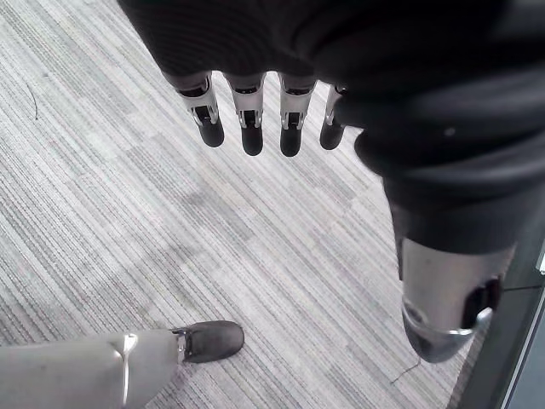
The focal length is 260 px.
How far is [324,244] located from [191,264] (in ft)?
1.02

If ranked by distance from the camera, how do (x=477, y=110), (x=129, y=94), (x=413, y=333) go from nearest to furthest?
(x=477, y=110)
(x=413, y=333)
(x=129, y=94)

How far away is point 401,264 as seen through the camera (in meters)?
0.09

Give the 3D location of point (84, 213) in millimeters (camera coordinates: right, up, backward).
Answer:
(-402, -4, -535)

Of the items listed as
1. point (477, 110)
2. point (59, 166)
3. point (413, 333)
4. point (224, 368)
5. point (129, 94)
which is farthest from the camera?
point (129, 94)

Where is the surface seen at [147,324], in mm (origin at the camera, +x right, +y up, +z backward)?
(-250, -212, -490)

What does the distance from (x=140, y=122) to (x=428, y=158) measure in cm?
71.4

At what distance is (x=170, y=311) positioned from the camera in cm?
50.7

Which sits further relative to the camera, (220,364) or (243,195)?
(243,195)

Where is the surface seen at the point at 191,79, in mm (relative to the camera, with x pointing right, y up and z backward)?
(-36, 53, -105)

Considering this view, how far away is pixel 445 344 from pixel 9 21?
106.8cm

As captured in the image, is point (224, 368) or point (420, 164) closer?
point (420, 164)

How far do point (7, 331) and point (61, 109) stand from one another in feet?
1.54

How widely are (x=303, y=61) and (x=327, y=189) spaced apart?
0.63 m

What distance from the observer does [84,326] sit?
1.523ft

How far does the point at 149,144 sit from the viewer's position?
0.62 meters

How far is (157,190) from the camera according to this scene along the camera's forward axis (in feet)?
1.93

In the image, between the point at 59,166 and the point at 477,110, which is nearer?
the point at 477,110

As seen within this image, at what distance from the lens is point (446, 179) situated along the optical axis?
0.203 ft

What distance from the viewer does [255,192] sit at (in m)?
0.65

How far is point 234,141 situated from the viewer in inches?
26.87

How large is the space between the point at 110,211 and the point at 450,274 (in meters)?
0.62

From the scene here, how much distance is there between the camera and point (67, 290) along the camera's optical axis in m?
0.48
